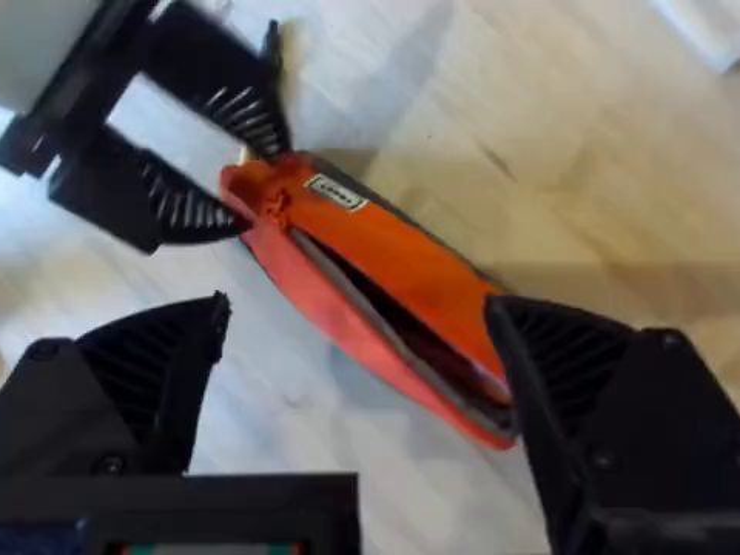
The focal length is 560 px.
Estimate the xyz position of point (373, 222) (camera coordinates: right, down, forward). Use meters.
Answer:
(0.002, -0.031, 0.319)

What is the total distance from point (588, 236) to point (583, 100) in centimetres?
8.5

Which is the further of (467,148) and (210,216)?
(467,148)

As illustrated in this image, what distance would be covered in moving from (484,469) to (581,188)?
0.626 ft

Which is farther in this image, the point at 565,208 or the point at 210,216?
the point at 565,208

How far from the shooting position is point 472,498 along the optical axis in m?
0.373

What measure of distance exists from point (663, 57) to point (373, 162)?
188mm

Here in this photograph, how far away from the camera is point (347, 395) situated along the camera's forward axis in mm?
386

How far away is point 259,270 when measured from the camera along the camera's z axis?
1.301 ft

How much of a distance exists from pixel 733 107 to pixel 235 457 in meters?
0.393

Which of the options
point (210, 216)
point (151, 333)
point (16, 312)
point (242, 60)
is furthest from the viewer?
point (16, 312)

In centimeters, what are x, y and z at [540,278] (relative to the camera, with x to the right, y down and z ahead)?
(10.8, 0.0, 36.3)

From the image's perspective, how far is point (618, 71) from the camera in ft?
1.157

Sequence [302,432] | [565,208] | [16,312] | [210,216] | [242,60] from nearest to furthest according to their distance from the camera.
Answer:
[242,60] < [210,216] < [565,208] < [302,432] < [16,312]

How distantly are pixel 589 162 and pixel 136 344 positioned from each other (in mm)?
301

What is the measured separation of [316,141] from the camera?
389mm

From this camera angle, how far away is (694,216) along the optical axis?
0.348m

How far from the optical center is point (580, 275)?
36.0 centimetres

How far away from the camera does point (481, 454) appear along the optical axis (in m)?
0.372

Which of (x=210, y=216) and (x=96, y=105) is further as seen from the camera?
(x=210, y=216)

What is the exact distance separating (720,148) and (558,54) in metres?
0.112

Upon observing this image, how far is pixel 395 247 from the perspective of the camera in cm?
30.8

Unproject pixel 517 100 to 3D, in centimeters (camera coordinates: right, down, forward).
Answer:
(9.4, -11.4, 36.4)
